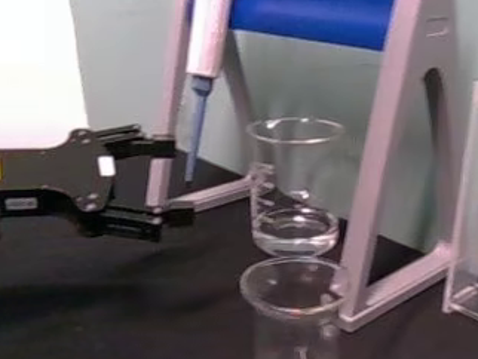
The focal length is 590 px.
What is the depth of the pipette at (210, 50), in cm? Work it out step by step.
Physical span ≈ 3.2 cm
Edges: (188, 47), (223, 52)
Apparent span = √((223 − 188)² + (52 − 47)²) = 35 px
Depth = focal length × physical span ÷ apparent span = 590 × 3.2 ÷ 35 = 53.9 cm
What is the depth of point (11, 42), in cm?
96.2
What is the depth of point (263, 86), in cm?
69.0
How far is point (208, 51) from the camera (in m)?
0.523
